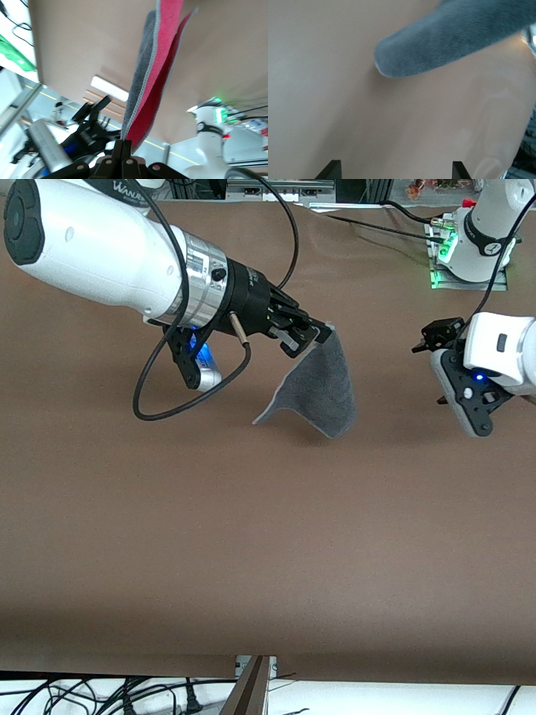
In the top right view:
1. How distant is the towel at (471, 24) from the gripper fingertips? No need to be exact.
It measures 0.19 meters.
